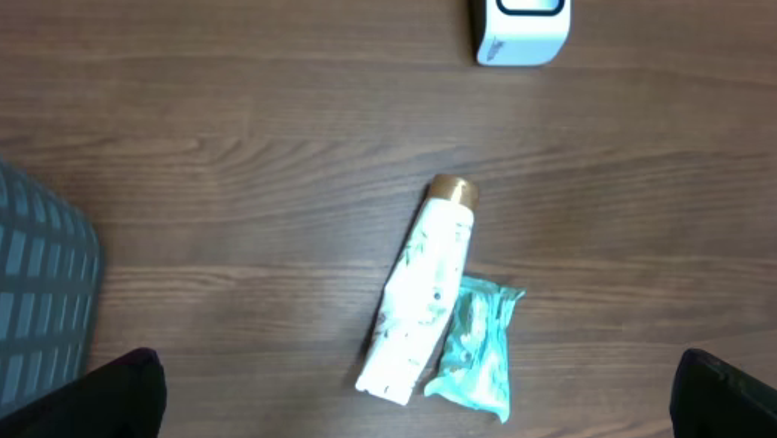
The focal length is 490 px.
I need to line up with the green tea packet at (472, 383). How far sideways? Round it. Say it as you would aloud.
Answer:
Five centimetres to the right.
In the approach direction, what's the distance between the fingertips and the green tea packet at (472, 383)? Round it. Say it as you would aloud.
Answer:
Twenty-four centimetres.
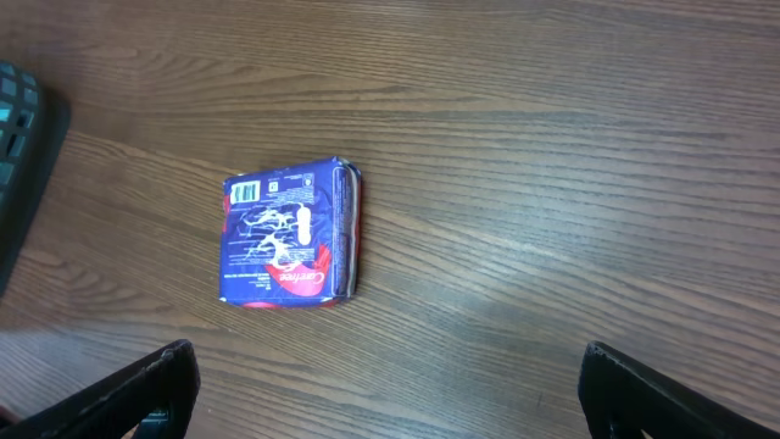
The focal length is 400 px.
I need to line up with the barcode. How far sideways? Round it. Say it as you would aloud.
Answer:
Thirteen centimetres to the left.
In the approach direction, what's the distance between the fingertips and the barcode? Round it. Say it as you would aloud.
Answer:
Twenty-six centimetres.
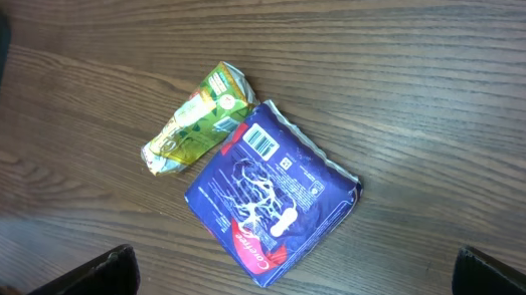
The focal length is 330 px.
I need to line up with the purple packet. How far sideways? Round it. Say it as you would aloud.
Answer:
Two centimetres to the left.
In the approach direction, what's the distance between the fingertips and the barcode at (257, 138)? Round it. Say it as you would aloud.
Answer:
Nineteen centimetres.
